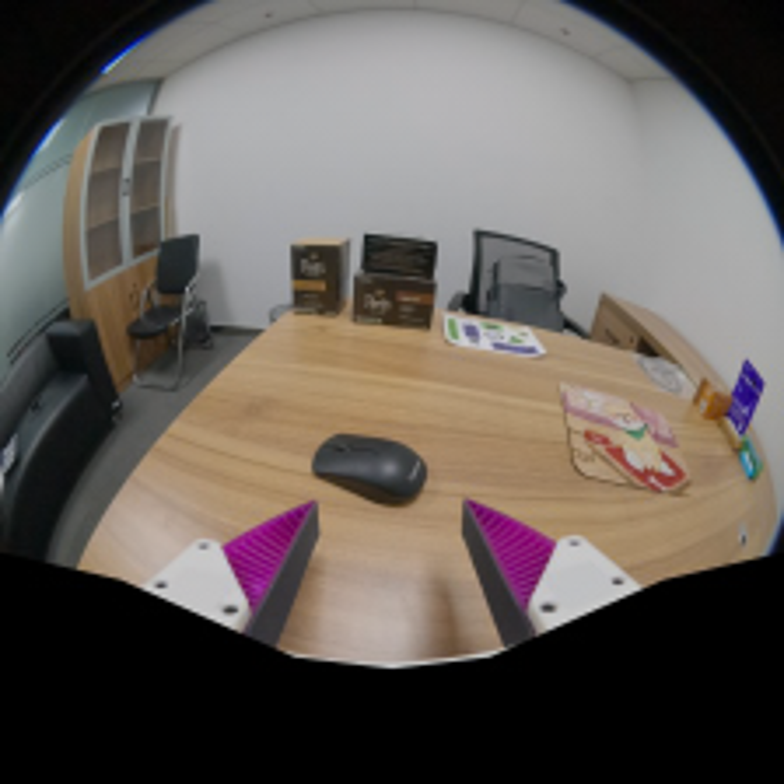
Q1. is the mouse thinner than 7 cm across
A1. Yep

Q2. Depth to the mouse, please. Use cm.
A2. 26.4 cm

